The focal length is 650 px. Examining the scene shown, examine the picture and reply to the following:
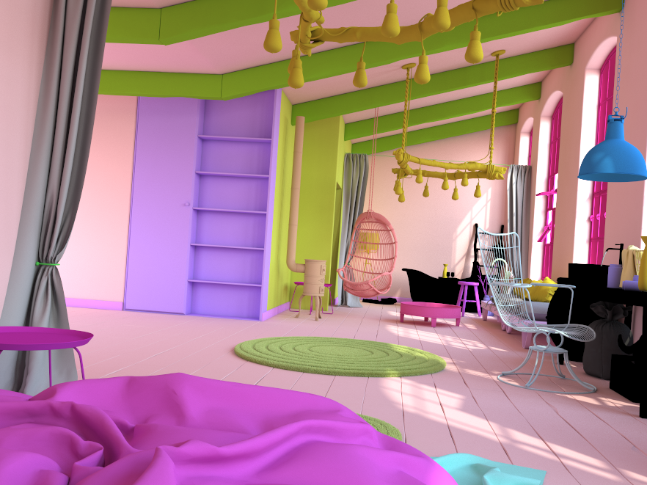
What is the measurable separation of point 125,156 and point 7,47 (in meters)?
5.11

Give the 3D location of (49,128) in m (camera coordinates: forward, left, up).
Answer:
(3.83, 1.61, 0.67)

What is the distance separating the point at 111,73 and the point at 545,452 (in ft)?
21.5

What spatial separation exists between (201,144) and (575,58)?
17.4 ft

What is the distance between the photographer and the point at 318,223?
10487mm

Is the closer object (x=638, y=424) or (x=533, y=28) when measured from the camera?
(x=638, y=424)

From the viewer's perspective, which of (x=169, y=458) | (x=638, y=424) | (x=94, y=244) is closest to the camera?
(x=169, y=458)

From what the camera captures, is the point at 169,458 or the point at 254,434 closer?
the point at 169,458

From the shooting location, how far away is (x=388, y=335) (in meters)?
7.72

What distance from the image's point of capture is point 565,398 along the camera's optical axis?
468 centimetres

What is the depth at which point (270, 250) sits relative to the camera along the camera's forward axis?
339 inches

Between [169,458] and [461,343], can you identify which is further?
[461,343]

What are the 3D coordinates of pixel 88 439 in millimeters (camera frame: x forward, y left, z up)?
(1762, 637, -532)

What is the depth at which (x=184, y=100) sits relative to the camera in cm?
847

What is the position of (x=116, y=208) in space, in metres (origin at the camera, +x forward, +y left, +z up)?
(8.57, 2.72, 0.45)

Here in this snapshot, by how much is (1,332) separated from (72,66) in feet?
5.26

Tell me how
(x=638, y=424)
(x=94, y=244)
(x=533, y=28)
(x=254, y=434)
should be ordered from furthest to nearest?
(x=94, y=244), (x=533, y=28), (x=638, y=424), (x=254, y=434)

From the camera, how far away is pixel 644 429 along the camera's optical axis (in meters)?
3.87

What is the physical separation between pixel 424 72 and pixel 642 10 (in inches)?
153

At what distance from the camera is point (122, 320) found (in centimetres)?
749

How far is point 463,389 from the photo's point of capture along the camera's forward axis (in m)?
4.76

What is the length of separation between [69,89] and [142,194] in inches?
187

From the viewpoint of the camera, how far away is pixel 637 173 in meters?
5.02
